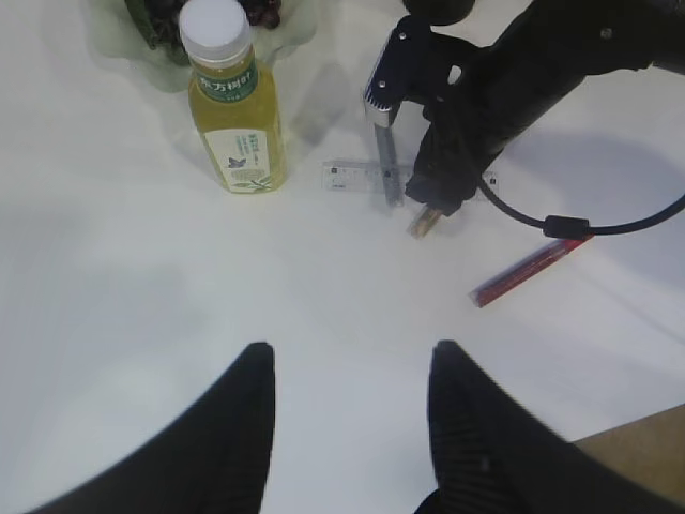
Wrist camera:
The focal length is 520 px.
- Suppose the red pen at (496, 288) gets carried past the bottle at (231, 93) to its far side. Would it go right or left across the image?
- Left.
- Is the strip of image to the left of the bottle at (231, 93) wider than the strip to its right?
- No.
